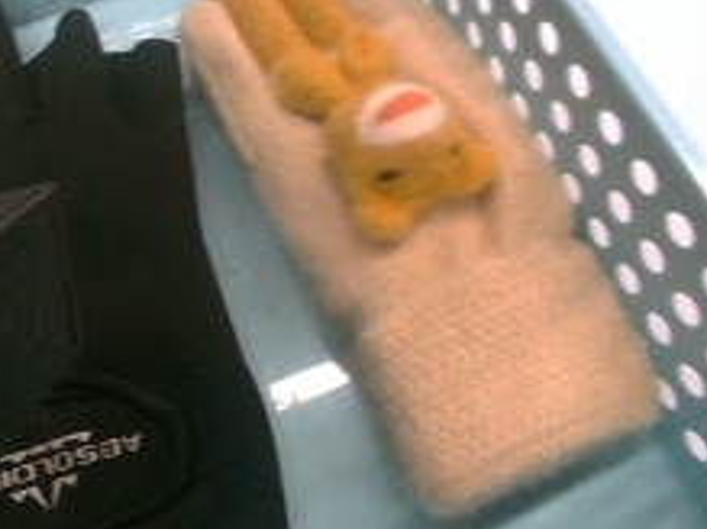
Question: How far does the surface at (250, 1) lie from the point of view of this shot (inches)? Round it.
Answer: 9 inches

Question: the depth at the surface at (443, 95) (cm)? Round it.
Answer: 19 centimeters

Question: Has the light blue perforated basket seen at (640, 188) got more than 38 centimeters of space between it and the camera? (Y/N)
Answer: N

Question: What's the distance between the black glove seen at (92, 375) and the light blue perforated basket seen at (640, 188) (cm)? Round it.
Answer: 14 centimeters

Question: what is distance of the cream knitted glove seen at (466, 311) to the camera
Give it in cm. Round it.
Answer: 17 centimeters

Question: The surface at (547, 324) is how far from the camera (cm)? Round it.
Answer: 17 centimeters

